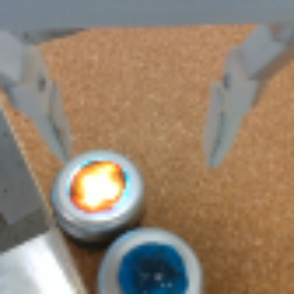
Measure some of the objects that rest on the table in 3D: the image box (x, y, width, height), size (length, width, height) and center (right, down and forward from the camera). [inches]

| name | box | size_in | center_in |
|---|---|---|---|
| silver cylinder with glowing top | [52, 150, 92, 92] | [2.6, 2.5, 1.7] | [-1.4, 1.6, 11.0] |

